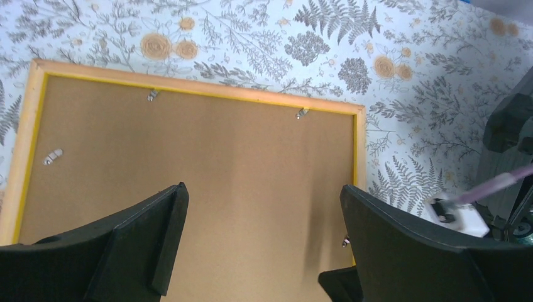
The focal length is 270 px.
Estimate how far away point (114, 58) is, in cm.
34.9
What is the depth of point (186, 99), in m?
0.363
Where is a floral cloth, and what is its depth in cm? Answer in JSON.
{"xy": [422, 59], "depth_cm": 47.4}
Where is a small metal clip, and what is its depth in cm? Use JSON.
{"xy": [56, 153], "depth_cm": 31.8}
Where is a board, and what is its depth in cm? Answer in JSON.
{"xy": [263, 163], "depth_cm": 37.3}
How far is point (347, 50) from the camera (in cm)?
43.8
